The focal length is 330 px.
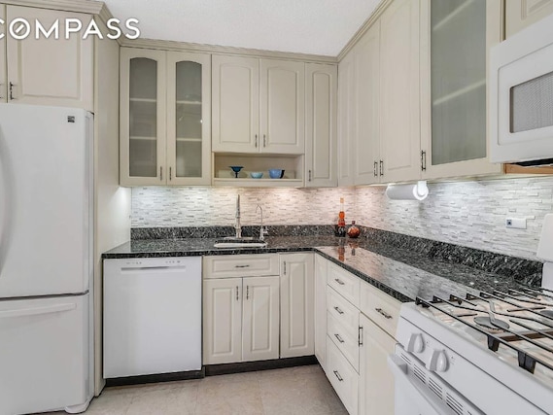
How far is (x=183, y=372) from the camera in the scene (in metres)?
2.33

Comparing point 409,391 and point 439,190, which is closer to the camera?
point 409,391

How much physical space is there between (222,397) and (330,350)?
0.77 meters

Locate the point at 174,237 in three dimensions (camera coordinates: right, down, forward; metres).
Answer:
(-0.88, 0.26, 2.83)

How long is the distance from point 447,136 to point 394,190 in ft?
2.04

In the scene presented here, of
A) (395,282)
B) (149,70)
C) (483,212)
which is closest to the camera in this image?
(395,282)

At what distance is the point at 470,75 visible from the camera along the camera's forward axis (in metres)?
1.36

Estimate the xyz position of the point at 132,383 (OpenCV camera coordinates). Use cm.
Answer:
(-99, 122, 226)

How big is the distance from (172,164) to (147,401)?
1.66 m

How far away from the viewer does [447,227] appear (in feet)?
6.25

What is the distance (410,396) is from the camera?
0.93m

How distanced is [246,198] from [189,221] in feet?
1.79

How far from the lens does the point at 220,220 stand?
294 cm

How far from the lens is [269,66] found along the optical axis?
274cm

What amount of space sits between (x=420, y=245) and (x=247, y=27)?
1920 mm

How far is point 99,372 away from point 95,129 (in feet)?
5.19

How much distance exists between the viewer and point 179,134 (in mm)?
2640

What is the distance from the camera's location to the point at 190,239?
283 centimetres

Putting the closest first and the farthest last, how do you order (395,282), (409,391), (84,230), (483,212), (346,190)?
(409,391) < (395,282) < (483,212) < (84,230) < (346,190)

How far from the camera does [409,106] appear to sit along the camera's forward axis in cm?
176

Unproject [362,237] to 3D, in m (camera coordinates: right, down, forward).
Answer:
(0.76, 0.27, 2.88)

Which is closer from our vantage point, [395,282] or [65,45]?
[395,282]

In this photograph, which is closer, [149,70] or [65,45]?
[65,45]
